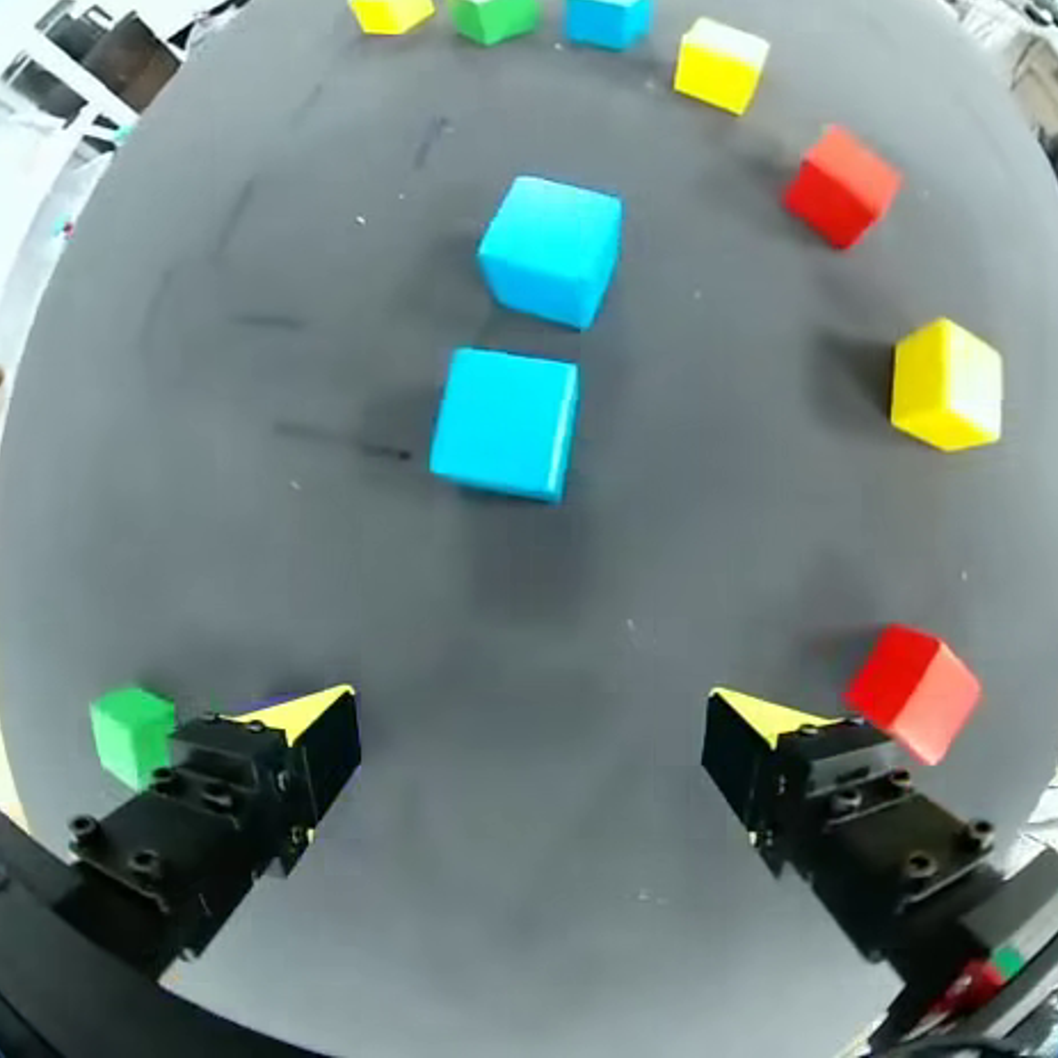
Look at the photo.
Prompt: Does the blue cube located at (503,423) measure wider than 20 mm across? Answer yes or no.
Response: Yes

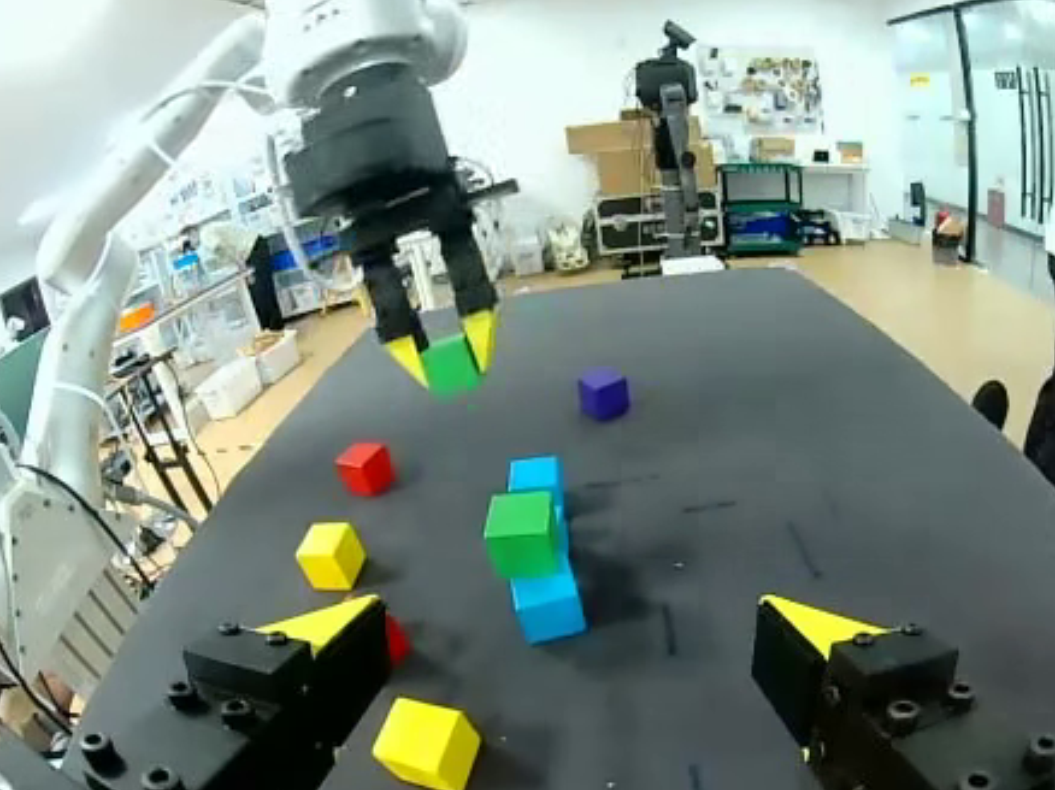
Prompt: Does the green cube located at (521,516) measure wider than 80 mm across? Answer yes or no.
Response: No

